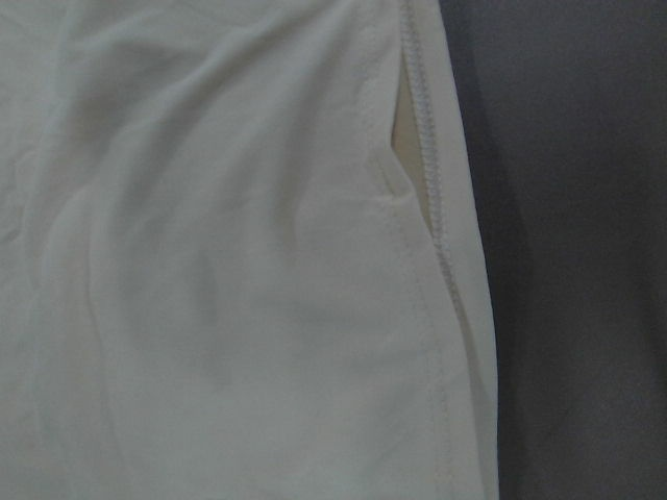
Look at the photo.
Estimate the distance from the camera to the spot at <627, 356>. 195mm
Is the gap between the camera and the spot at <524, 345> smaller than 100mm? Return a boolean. false
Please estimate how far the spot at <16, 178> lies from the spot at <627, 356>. 299mm
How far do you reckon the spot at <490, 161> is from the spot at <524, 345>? 79mm
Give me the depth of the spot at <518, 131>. 203mm
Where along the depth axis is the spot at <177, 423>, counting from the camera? 230mm
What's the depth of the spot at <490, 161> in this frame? 206mm
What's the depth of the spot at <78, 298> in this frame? 234mm
